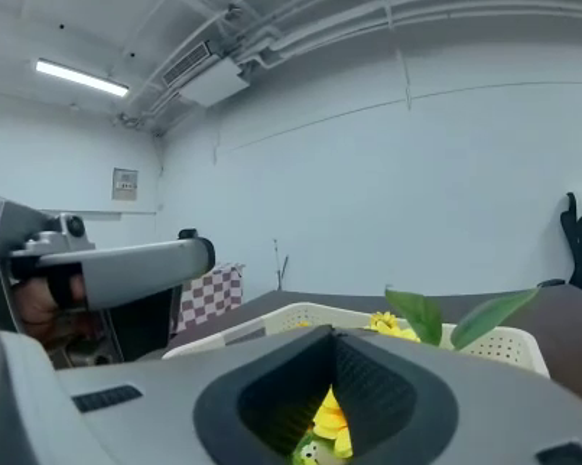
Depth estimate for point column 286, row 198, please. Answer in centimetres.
Looks like 230.6 cm.
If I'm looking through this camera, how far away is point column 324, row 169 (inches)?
Around 80.3 in.
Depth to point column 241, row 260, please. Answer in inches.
Maybe 108.0 in.
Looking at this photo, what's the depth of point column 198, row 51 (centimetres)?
Roughly 183.5 cm.
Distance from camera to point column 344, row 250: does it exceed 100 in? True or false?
false
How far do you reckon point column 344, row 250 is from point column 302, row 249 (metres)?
Just about 0.457 m.
